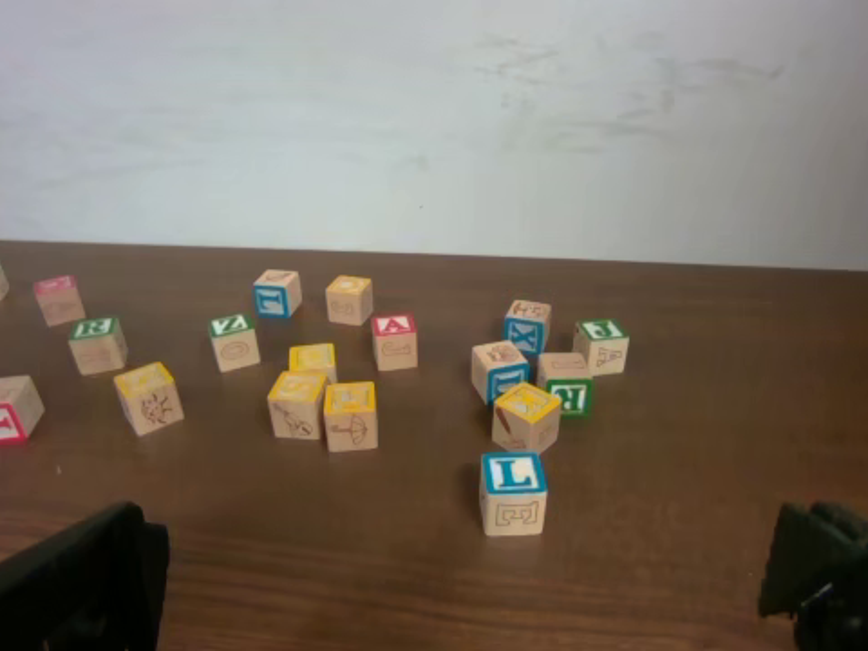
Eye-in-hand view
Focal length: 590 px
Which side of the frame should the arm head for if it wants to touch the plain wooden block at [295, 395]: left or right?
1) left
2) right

1)

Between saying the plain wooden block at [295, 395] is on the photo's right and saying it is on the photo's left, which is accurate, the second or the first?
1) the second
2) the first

1)

